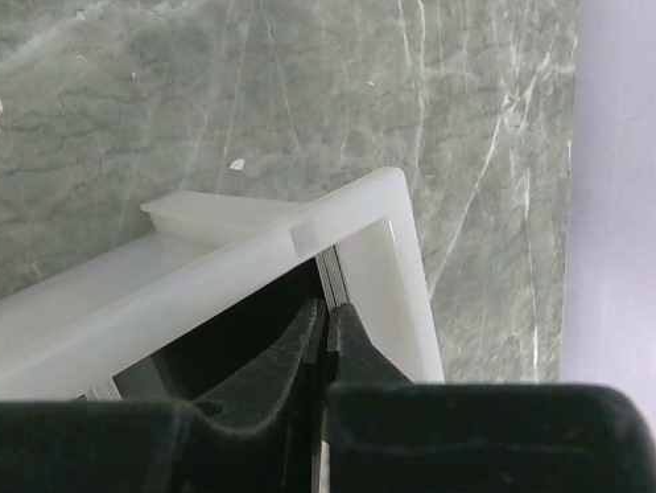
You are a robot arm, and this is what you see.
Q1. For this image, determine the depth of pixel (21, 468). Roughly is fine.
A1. roughly 3 cm

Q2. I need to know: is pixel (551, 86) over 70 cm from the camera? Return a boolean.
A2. false

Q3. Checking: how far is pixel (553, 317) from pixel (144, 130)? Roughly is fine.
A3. roughly 32 cm

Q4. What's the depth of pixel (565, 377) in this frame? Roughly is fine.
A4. roughly 45 cm

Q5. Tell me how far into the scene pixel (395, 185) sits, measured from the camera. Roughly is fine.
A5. roughly 13 cm

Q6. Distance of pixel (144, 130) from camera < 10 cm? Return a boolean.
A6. false

